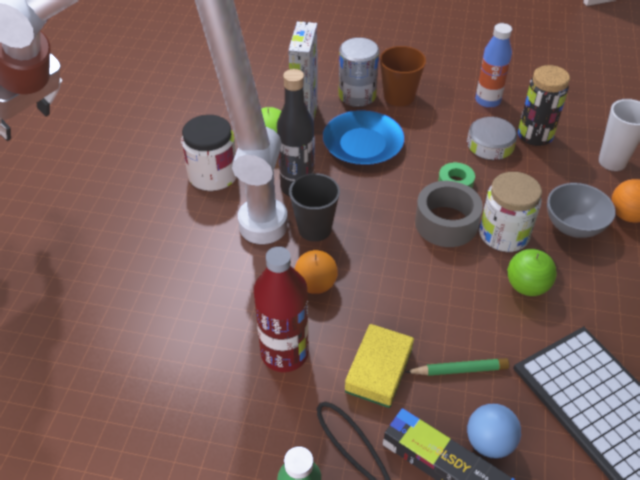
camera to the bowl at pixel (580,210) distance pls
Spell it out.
four feet
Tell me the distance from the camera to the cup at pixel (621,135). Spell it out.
four feet
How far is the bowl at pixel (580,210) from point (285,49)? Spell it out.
two feet
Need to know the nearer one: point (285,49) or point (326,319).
point (326,319)
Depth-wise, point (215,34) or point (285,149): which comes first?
point (215,34)
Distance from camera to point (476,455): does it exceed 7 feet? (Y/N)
N
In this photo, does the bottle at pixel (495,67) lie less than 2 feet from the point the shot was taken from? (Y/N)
N
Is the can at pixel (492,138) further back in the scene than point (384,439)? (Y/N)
Y
